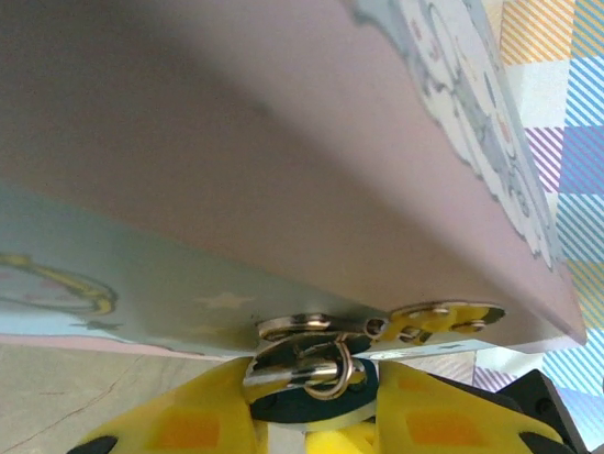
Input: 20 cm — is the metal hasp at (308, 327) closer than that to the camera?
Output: Yes.
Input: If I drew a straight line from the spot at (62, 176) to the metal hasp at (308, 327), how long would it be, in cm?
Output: 4.8 cm.
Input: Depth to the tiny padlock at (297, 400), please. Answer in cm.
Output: 8.0 cm.
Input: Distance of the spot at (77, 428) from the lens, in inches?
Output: 5.3 in.
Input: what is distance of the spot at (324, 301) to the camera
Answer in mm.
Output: 68 mm.
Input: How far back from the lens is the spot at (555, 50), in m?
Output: 0.559 m.
